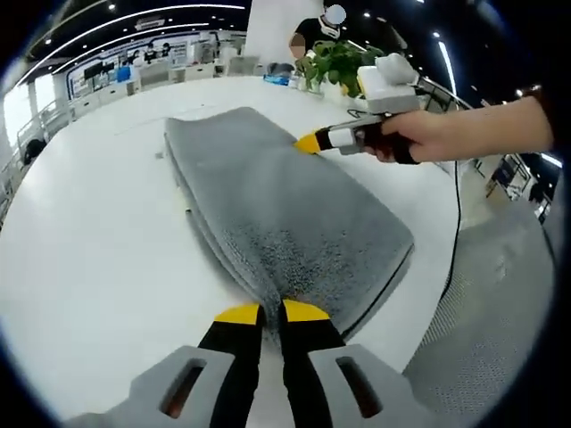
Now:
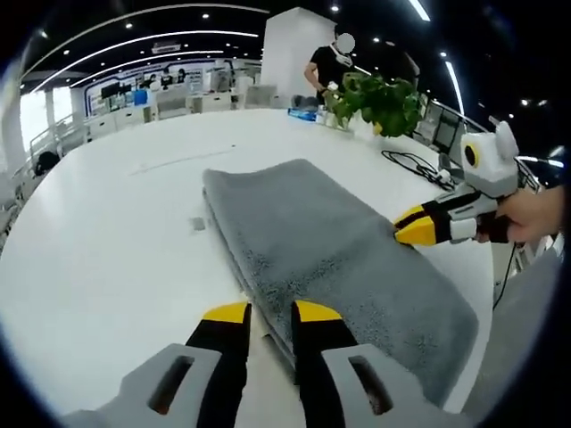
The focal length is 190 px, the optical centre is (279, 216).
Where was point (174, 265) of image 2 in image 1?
[141, 180]
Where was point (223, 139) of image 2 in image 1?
[195, 101]
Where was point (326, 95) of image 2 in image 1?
[302, 62]
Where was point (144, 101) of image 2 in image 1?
[127, 77]
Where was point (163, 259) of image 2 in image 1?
[134, 178]
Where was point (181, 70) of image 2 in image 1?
[166, 44]
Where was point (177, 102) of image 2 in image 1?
[160, 75]
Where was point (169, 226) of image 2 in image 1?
[142, 159]
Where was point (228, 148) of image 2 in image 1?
[198, 107]
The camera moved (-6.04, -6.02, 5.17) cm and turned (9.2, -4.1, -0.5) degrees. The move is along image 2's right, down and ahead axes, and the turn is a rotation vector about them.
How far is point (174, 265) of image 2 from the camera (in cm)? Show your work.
Same point in image 1: (141, 180)
Lens distortion: too large to triangulate
Depth by eye ≈ 15.3 cm
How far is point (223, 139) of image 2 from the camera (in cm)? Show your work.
Same point in image 1: (195, 101)
Lens distortion: too large to triangulate
Depth by eye ≈ 44.1 cm
